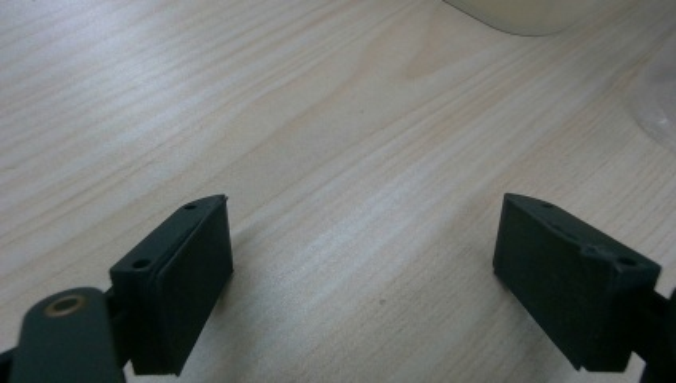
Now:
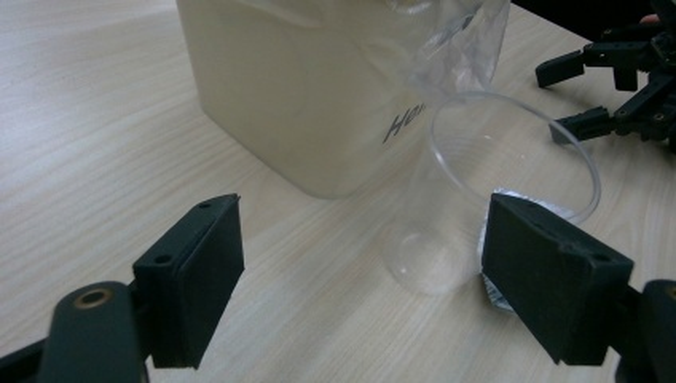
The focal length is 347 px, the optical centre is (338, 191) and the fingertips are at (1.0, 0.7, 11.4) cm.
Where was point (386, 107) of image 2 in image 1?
out of view
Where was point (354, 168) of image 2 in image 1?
out of view
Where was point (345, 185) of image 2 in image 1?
[553, 19]
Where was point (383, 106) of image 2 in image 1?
out of view
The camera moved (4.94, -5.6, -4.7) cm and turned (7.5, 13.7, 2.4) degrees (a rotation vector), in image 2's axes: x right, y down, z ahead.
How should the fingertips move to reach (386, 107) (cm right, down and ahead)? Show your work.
Same point in image 1: out of view, so can't triangulate
Depth: about 17.0 cm
Right of the camera = (x - centre x) * depth / focal length = (386 - 338) * 17.0 / 347 = 2.4 cm
Down from the camera = (y - centre y) * depth / focal length = (107 - 191) * 17.0 / 347 = -4.1 cm
Offset = (right, down, depth) - fingertips = (2.4, -4.1, 17.0) - (1.0, 0.7, 11.4) = (1.4, -4.8, 5.6) cm
If I closed now, would that point be between the fingertips? no
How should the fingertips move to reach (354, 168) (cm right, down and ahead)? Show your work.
Same point in image 1: out of view, so can't triangulate
Depth: about 20.3 cm
Right of the camera = (x - centre x) * depth / focal length = (354 - 338) * 20.3 / 347 = 0.9 cm
Down from the camera = (y - centre y) * depth / focal length = (168 - 191) * 20.3 / 347 = -1.3 cm
Offset = (right, down, depth) - fingertips = (0.9, -1.3, 20.3) - (1.0, 0.7, 11.4) = (-0.1, -2.0, 8.9) cm
If I closed now, would that point be between the fingertips? no
